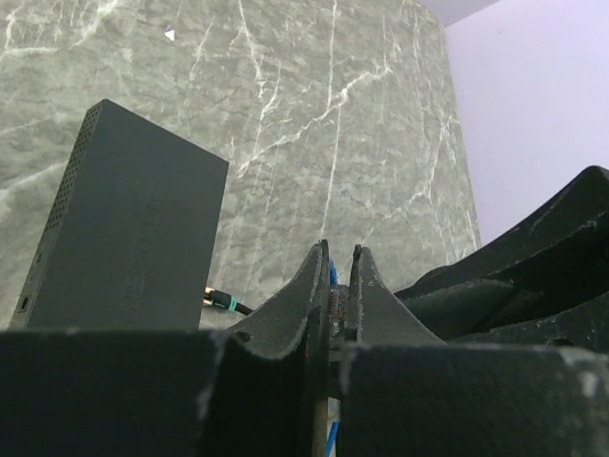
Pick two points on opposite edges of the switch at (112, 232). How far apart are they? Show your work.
Actual span ~ 10.2 cm
Endpoints: (50, 210), (209, 267)
Span in pixels = sqrt((209 - 50)**2 + (267 - 210)**2) = 169 px
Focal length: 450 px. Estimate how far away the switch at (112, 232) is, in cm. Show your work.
Distance from the camera = focal length * actual span / span in pixels = 450 * 10.2 / 169 = 27.2 cm
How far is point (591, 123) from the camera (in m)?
0.746
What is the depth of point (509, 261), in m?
0.161
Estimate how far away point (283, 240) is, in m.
0.416
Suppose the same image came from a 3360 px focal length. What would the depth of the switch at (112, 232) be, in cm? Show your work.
Distance from the camera = focal length * actual span / span in pixels = 3360 * 10.2 / 169 = 202.8 cm
